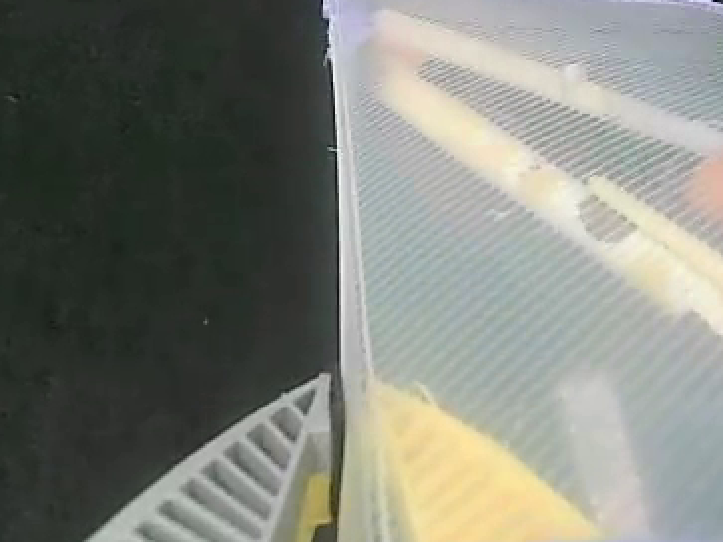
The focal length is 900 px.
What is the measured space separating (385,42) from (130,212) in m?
0.104

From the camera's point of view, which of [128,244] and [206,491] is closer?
[206,491]

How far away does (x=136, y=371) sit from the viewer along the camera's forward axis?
31.4cm

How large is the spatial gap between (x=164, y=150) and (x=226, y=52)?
4.0 cm

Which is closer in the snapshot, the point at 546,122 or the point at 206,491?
the point at 206,491

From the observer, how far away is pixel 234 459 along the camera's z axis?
11.7 centimetres

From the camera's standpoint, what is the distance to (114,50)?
0.316m

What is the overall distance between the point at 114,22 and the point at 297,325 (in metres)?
0.119

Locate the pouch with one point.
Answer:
(622,293)

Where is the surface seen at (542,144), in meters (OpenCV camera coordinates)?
(0.054, -0.038, 0.263)

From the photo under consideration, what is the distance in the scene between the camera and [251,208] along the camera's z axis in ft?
1.041

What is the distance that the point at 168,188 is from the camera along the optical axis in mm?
318

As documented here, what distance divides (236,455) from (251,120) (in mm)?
217

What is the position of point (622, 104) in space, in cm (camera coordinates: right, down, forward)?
(8.2, -5.2, 27.6)

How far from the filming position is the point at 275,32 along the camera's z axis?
1.054 ft

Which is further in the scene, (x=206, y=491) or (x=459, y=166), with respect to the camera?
(x=459, y=166)

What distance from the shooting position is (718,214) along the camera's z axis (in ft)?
0.824

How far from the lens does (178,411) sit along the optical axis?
0.313 m
